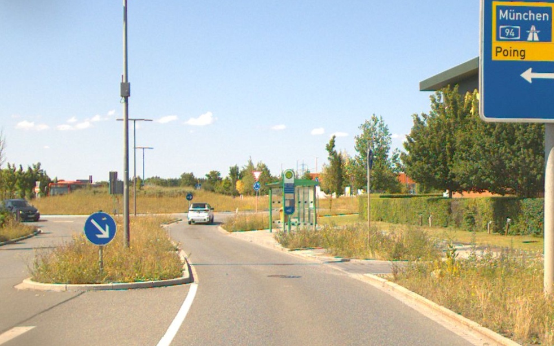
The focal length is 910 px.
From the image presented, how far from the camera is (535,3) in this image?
13.9 meters

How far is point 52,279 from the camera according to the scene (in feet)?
55.5

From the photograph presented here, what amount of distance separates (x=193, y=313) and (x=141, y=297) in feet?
8.41

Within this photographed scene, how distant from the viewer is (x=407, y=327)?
11540 millimetres

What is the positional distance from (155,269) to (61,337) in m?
6.79

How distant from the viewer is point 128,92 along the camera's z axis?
23.6 metres

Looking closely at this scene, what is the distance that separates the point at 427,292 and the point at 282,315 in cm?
329

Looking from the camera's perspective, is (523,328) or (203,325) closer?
(523,328)

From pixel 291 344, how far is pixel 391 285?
7255mm

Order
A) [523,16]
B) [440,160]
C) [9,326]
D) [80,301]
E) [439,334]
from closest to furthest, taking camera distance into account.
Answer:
1. [439,334]
2. [9,326]
3. [523,16]
4. [80,301]
5. [440,160]

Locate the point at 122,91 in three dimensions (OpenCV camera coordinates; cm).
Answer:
(-389, -195, 2348)

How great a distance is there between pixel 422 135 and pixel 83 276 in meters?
29.8

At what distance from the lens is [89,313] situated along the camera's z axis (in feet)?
42.8

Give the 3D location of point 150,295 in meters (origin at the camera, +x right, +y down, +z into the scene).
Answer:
(-2.12, 1.97, 15.54)

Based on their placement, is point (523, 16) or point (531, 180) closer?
point (523, 16)

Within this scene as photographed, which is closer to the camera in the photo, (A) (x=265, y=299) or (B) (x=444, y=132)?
(A) (x=265, y=299)

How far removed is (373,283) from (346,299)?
3411 mm

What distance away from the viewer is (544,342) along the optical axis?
9.43 metres

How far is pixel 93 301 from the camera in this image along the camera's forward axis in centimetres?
1476

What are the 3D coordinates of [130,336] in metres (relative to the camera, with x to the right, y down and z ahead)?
(-1.72, 1.83, 10.84)

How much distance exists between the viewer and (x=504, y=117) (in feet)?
45.3

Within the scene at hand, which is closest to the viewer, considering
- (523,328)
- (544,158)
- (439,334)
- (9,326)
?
(523,328)

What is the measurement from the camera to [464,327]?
11.6 metres
